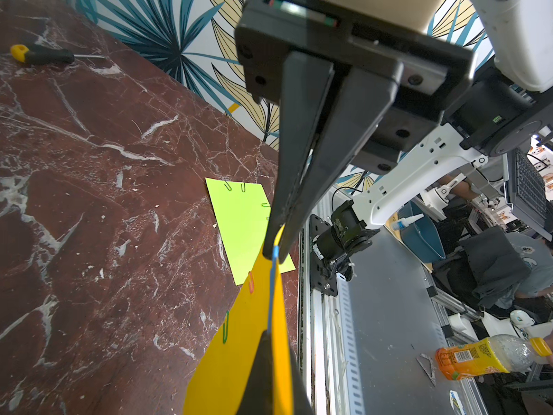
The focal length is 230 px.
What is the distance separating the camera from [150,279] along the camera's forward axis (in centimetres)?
31.6

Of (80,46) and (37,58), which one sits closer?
(37,58)

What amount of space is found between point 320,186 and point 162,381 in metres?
0.298

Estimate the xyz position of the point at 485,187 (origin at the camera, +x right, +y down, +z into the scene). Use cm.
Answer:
(65.5, -5.8, 73.8)

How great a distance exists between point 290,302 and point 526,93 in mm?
436

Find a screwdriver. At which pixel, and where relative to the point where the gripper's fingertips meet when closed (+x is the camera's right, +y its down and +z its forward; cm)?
(40,55), offset (-39.3, -28.7, 28.5)

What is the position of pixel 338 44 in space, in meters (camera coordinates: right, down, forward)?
(0.026, -0.064, 0.098)

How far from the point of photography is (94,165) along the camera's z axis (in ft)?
1.165

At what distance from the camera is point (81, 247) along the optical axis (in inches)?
11.37

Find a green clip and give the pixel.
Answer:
[225,325]

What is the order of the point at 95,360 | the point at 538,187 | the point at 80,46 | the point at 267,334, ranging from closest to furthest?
the point at 267,334 < the point at 95,360 < the point at 80,46 < the point at 538,187

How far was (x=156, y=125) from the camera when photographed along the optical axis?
0.477 metres

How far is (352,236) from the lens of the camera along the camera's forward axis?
468 mm

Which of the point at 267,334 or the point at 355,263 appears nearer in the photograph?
the point at 267,334

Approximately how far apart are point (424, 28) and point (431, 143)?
0.306 metres

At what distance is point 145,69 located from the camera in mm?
556

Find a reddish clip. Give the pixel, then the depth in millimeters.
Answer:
(250, 282), 132 millimeters

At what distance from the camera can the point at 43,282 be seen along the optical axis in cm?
25.1

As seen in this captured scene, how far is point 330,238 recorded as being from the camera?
520 millimetres

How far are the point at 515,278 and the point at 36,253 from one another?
9.168 ft
